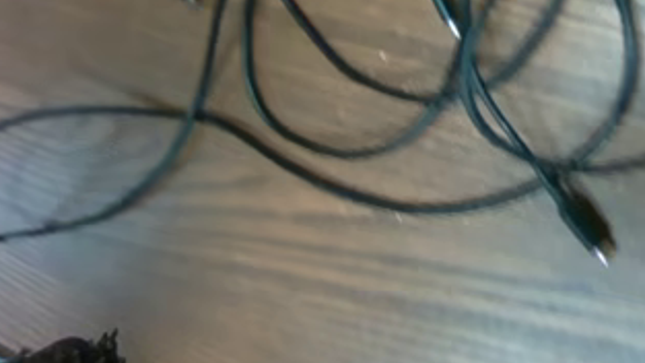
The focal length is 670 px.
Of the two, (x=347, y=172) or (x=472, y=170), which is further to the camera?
(x=347, y=172)

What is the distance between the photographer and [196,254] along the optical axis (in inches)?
16.61

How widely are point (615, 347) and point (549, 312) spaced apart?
0.107 ft

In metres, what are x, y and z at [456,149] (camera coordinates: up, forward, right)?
(0.015, 0.313, 0.064)

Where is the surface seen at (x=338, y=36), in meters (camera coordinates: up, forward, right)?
(0.073, 0.337, 0.009)

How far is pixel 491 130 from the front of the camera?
0.984 feet

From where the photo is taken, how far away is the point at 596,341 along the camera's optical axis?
0.957 ft

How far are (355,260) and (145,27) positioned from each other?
18.6 centimetres

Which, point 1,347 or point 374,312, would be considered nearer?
point 374,312

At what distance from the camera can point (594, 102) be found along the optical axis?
0.889ft

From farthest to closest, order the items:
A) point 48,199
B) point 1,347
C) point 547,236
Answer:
point 1,347 → point 48,199 → point 547,236

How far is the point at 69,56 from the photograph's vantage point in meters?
0.452

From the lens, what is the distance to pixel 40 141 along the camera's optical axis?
0.484 m

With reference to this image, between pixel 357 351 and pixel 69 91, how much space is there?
250 millimetres

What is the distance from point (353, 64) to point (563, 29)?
0.108 metres

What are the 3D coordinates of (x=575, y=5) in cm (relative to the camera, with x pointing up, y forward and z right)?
(7.5, 26.7, 10.8)

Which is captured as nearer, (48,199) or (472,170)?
(472,170)

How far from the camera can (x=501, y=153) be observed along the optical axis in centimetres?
30.0

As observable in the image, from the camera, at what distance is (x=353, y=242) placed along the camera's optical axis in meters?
0.357

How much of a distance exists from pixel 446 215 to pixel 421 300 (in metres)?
0.047

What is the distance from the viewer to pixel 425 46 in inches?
12.26

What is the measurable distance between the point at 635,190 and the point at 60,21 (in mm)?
363

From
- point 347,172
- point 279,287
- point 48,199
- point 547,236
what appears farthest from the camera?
point 48,199
